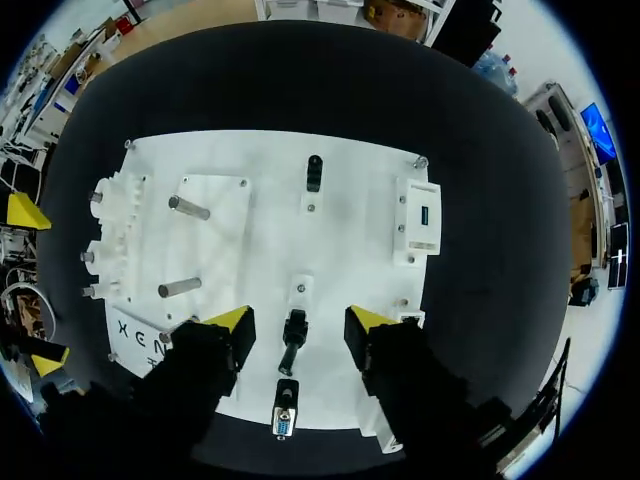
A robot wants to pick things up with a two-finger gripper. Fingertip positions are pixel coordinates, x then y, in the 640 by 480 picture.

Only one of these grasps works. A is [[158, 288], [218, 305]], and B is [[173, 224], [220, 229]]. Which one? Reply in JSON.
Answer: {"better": "B", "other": "off_balance"}

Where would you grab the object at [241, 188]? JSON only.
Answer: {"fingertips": [[182, 258], [204, 308]]}

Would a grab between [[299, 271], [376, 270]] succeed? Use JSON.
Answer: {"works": false, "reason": "misses"}

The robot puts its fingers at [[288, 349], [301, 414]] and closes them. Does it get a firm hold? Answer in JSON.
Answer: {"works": false, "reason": "finger_hits_object"}

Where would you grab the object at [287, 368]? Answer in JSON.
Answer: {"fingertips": [[266, 330], [325, 334]]}

